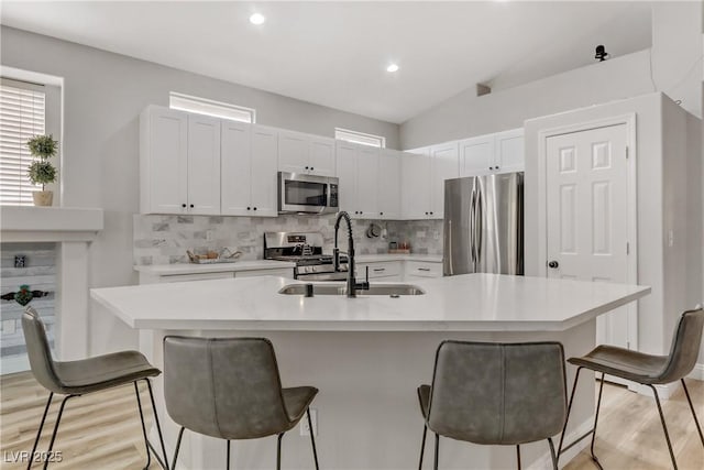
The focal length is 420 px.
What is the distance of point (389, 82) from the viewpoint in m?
4.82

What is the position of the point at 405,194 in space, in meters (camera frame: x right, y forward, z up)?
(0.70, 5.52, 0.53)

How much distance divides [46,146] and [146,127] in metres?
0.73

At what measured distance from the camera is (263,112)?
4562mm

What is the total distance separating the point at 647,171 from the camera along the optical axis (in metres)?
3.13

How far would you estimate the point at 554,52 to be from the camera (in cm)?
445

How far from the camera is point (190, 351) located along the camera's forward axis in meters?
1.29

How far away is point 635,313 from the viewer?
10.5 ft

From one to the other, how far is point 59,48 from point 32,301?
2077 millimetres

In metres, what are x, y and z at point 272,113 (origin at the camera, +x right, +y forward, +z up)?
(-0.88, 4.63, 1.33)

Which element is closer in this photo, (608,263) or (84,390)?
(84,390)

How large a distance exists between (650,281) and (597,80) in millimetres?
2151

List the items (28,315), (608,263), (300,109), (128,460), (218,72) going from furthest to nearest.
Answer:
(300,109)
(218,72)
(608,263)
(128,460)
(28,315)

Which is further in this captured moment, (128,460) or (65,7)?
(65,7)

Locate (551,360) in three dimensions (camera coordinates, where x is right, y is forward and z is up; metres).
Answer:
(0.59, 1.24, -0.37)

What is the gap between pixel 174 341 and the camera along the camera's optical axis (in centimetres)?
132

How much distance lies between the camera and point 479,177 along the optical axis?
4.22 metres

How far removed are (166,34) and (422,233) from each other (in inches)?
147

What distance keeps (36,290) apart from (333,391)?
3.12 metres

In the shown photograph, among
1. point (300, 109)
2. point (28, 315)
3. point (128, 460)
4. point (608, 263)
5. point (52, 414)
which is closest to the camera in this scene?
point (28, 315)

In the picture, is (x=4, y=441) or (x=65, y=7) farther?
(x=65, y=7)

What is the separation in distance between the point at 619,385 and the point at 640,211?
4.43 feet

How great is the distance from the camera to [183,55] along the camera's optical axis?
3754 mm
